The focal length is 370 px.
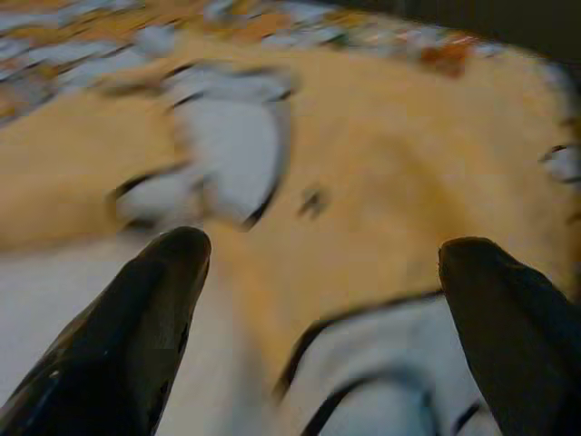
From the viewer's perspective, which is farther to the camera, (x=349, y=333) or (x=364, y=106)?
(x=364, y=106)

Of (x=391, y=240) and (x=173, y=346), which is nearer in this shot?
(x=173, y=346)

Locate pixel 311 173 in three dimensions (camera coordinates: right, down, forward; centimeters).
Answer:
(1.2, -3.1, 26.2)

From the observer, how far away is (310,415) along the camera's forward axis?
0.176 metres

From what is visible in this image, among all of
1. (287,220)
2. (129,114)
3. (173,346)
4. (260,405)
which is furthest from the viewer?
(129,114)

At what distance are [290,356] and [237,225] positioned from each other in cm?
8.7

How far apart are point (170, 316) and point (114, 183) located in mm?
212

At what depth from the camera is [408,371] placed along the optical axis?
0.636 feet

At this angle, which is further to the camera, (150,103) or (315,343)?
(150,103)

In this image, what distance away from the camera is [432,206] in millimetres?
248

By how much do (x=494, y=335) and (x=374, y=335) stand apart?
0.427 ft

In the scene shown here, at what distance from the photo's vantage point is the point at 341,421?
17.4 centimetres

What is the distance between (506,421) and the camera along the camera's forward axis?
7.3 centimetres

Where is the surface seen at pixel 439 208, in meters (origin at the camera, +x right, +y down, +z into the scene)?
(0.097, -0.006, 0.247)

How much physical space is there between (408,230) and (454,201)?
0.118ft

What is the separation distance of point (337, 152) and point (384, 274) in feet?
0.320

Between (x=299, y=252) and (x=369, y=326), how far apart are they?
0.059m

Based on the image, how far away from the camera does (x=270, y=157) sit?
262mm

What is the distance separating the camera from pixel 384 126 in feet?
0.903

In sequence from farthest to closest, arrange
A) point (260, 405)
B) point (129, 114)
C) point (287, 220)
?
point (129, 114) > point (287, 220) > point (260, 405)

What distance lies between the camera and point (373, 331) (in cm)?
20.1

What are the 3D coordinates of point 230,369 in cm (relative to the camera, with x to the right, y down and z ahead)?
(-3.3, 7.8, 19.0)

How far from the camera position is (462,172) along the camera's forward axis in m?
0.253
